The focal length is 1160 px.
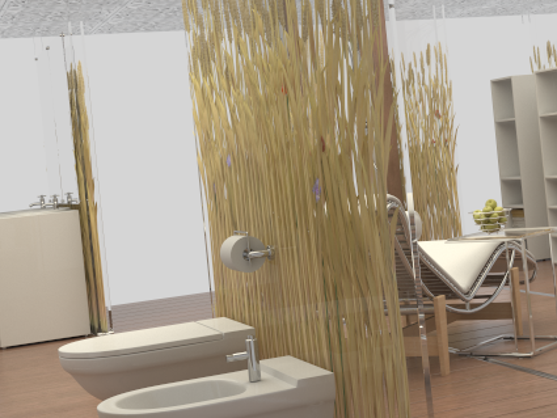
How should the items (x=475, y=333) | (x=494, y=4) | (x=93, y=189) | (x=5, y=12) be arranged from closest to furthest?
(x=475, y=333)
(x=93, y=189)
(x=5, y=12)
(x=494, y=4)

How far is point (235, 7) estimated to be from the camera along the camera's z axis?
382 centimetres

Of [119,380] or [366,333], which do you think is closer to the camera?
[366,333]

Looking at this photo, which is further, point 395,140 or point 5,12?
point 5,12

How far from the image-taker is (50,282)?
7.48 meters

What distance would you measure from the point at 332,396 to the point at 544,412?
1.18 m

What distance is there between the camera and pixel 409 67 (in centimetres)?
856

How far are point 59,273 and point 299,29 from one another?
4575 mm

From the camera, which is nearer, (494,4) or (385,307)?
(385,307)

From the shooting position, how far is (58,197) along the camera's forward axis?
8.38 meters

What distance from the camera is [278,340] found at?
12.3ft

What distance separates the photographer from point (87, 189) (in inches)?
288

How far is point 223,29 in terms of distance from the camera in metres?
3.98

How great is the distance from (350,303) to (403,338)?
21 cm

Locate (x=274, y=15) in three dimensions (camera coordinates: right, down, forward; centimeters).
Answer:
(-1, -57, 343)

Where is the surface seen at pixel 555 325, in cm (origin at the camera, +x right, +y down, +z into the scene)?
(142, 61, 591)

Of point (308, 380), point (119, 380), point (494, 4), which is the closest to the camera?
point (308, 380)

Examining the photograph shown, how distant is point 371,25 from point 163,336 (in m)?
1.59

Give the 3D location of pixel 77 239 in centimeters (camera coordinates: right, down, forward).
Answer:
(-124, 18, 753)

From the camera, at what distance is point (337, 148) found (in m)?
3.05

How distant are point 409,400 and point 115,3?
10010 mm

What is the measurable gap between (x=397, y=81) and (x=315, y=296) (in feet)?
2.61

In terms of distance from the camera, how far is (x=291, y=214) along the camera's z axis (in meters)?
3.48
